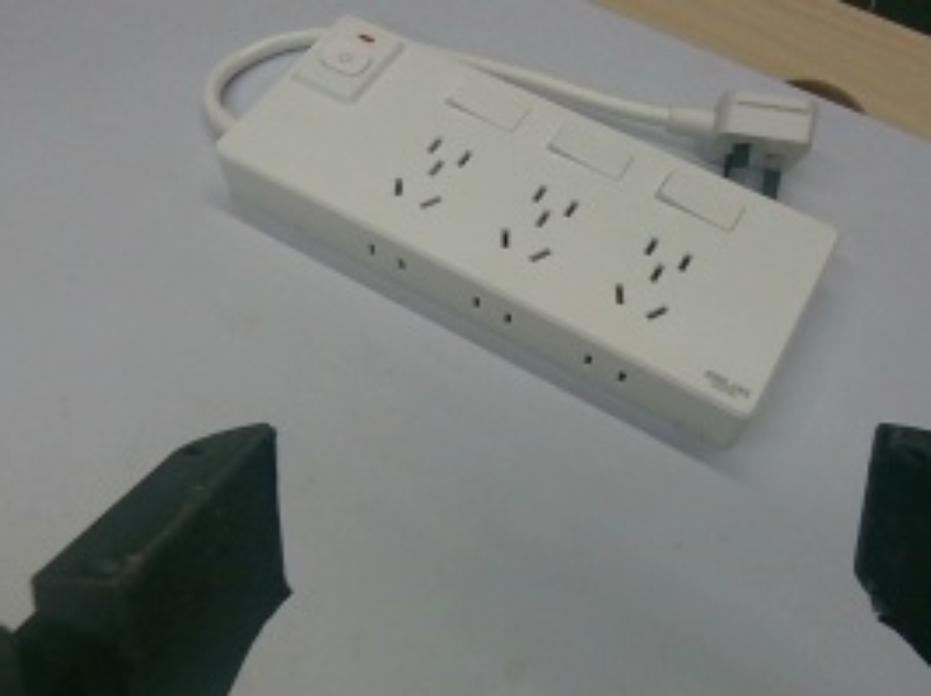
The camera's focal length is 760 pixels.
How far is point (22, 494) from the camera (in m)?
0.245
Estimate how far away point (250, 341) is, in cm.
27.1
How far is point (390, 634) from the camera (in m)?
0.229
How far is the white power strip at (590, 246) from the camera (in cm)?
27.8
